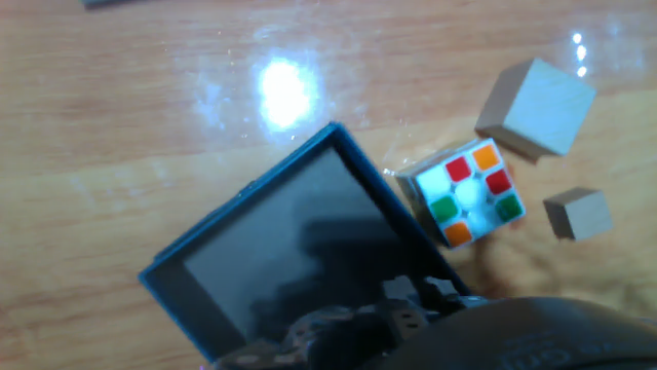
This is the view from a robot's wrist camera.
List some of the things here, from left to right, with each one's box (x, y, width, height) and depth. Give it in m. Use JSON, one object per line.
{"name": "dark blue box", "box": [139, 123, 330, 239], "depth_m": 0.342}
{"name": "rubik's cube", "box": [396, 139, 130, 109], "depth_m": 0.295}
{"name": "wooden cube", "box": [475, 59, 121, 100], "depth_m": 0.300}
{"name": "wooden cube", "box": [544, 187, 68, 53], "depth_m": 0.331}

